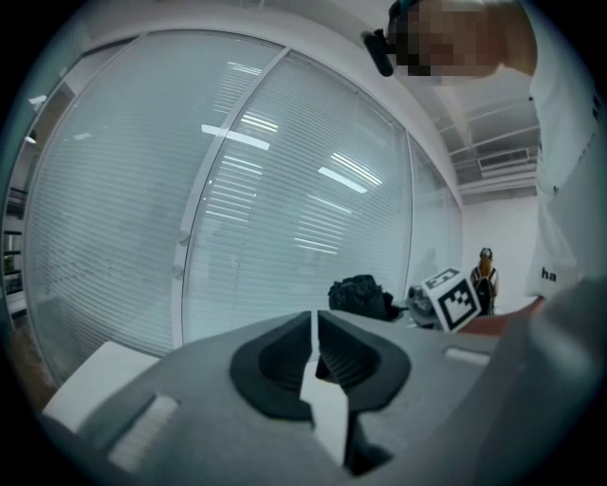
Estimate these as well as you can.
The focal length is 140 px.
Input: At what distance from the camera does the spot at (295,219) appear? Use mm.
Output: 510mm
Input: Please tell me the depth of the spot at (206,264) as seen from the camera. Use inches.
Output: 14.6in
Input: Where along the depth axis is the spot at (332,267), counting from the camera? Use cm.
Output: 58.2cm
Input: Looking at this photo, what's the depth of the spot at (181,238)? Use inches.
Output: 13.2in
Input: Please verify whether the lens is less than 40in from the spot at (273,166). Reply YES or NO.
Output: YES
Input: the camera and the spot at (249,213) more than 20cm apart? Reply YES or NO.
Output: YES
